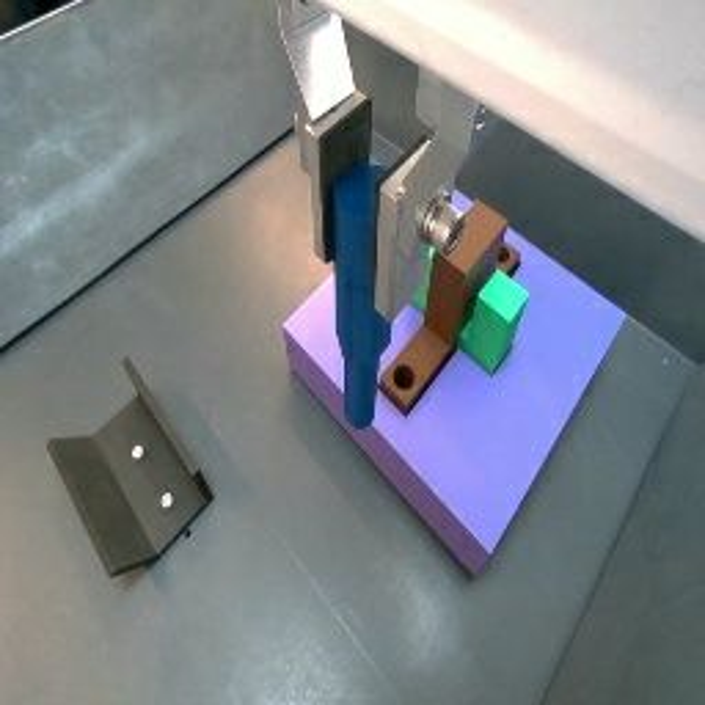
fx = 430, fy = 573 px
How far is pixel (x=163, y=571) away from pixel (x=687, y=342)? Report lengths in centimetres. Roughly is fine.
53 cm.
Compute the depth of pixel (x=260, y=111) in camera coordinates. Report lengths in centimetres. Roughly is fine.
60 cm.
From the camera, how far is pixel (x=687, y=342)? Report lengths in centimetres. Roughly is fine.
44 cm.
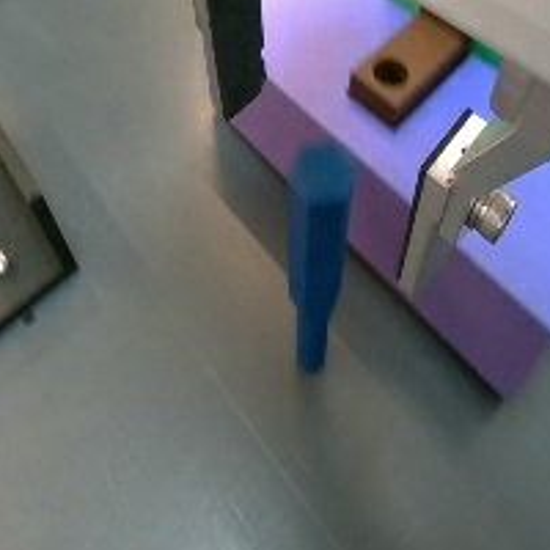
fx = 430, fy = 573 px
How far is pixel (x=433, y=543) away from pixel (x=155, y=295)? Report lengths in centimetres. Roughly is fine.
16 cm.
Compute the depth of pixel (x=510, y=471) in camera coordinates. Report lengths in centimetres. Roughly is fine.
19 cm.
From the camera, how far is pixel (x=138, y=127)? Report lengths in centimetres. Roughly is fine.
30 cm.
